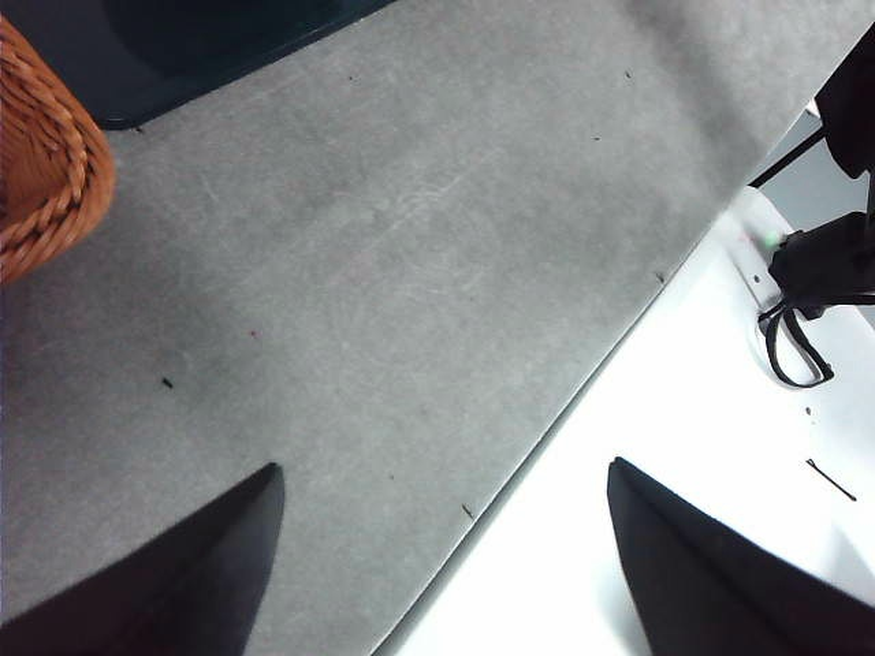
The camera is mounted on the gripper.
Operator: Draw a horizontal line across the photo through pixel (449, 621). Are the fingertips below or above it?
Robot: Above
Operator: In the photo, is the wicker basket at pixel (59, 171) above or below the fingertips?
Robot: Above
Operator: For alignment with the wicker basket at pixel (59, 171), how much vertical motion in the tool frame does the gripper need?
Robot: Up by 4.5 centimeters
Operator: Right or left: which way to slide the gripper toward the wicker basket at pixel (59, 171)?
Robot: Left
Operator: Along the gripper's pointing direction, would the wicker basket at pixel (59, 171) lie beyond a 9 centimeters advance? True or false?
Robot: True
